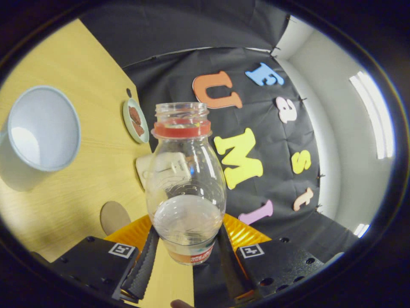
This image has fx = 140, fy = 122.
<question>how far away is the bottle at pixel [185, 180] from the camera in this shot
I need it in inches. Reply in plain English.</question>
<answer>The bottle at pixel [185, 180] appears at a camera distance of 3.3 inches.</answer>
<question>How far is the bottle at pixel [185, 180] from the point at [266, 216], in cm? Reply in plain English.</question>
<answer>The straight-line distance between the bottle at pixel [185, 180] and the point at [266, 216] is 104.0 centimeters.</answer>
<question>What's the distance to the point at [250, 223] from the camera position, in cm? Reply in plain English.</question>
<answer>The range from the camera to the point at [250, 223] is 82.6 centimeters.</answer>
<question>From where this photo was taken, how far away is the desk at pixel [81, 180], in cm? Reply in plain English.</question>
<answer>The distance from the camera to the desk at pixel [81, 180] is 17.0 centimeters.</answer>
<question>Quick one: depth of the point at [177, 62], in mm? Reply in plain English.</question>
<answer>The point at [177, 62] has a depth from the camera of 787 millimeters.</answer>
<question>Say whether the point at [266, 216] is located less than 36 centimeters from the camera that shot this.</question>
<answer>No.</answer>
